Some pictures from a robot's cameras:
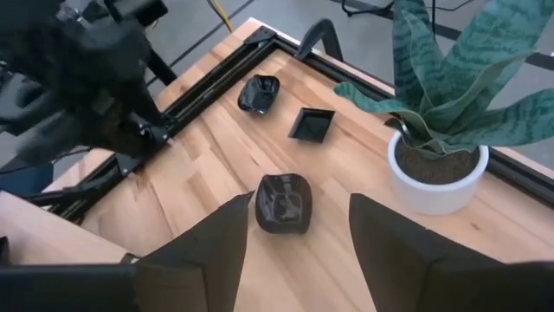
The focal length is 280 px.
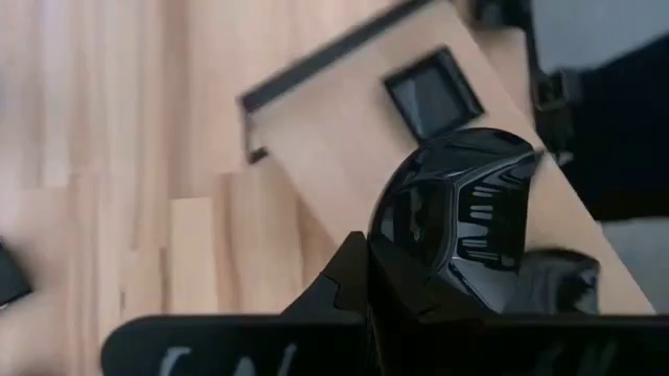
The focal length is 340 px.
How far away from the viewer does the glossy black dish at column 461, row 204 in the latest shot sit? That's 11.0 centimetres.
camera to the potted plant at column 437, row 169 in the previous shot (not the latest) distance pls Around 29.0 centimetres.
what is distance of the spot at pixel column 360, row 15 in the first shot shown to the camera 191.2 centimetres from the camera.
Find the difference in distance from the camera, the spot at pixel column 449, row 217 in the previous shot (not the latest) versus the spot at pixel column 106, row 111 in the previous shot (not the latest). Approximately 4.9 centimetres.
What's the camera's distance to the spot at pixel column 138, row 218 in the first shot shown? It's 52.2 centimetres away.
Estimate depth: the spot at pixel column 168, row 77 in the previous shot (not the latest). It's about 143.5 centimetres away.
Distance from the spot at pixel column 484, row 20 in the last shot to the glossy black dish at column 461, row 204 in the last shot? Looks like 44.0 centimetres.
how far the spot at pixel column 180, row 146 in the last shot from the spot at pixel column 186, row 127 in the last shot I get 2.2 centimetres.
